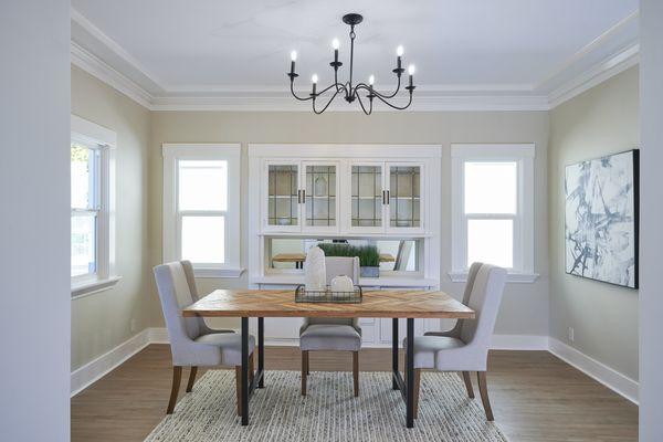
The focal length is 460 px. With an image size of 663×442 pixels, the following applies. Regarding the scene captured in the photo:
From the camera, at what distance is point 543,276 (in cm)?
476

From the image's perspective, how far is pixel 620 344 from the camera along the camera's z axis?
11.7ft

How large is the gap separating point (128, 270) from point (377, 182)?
261cm

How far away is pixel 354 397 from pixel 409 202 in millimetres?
2155

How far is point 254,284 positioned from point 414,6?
3093 millimetres

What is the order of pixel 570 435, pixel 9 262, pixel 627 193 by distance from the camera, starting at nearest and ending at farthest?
1. pixel 9 262
2. pixel 570 435
3. pixel 627 193

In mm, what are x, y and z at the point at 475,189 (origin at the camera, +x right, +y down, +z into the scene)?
(1526, -333, 4863)

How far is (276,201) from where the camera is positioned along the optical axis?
4.84 metres

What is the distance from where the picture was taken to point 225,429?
112 inches

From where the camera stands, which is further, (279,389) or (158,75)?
(158,75)

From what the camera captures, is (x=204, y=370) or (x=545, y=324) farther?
(x=545, y=324)

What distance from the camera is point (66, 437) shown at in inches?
51.2

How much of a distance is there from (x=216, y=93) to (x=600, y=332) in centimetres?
416

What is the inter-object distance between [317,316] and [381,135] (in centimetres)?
255

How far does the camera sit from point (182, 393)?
11.3 feet

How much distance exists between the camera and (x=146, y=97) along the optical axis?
4.71 metres

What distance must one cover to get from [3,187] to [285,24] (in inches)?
98.6

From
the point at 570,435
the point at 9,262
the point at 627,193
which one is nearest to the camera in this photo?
the point at 9,262

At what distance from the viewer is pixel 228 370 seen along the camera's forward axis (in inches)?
157

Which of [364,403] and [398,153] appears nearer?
[364,403]

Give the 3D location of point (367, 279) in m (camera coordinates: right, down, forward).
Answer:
(0.37, 0.60, 4.75)

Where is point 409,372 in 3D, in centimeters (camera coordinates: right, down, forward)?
(49, 96, 291)

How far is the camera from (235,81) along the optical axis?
4434 mm
